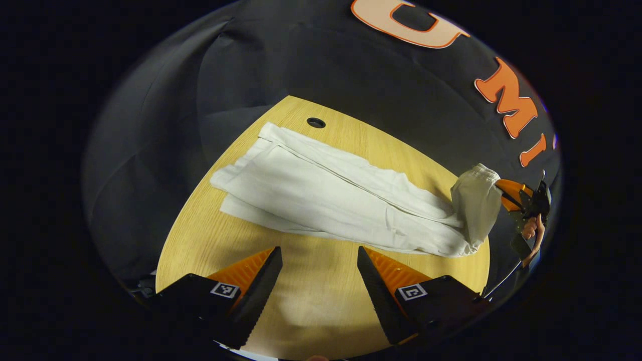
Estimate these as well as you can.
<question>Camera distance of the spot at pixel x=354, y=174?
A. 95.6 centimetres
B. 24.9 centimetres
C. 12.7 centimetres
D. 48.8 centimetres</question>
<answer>B. 24.9 centimetres</answer>
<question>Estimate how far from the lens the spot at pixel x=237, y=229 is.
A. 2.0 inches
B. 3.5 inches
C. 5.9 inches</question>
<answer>C. 5.9 inches</answer>
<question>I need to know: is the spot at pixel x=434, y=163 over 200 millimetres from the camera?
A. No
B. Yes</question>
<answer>B. Yes</answer>
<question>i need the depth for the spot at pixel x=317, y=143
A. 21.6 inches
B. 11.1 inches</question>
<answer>B. 11.1 inches</answer>
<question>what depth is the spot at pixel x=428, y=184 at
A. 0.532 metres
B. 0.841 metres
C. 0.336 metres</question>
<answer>C. 0.336 metres</answer>
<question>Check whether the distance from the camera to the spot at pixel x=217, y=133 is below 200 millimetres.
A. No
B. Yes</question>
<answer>A. No</answer>
